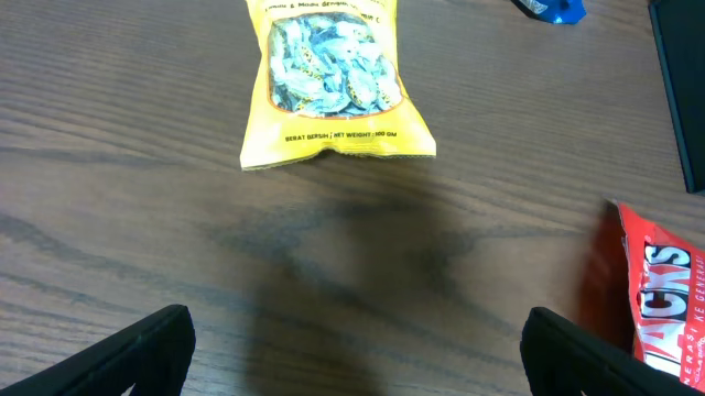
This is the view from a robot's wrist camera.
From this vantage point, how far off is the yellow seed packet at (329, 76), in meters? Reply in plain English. The depth of the yellow seed packet at (329, 76) is 0.210 m.
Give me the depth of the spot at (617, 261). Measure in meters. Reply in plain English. Measured from the camera, the spot at (617, 261) is 0.213 m away.
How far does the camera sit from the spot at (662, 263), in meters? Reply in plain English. Seen from the camera, the spot at (662, 263) lies at a depth of 0.190 m.
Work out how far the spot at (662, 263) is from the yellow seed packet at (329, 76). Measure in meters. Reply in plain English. Straight-line distance, the spot at (662, 263) to the yellow seed packet at (329, 76): 0.210 m.
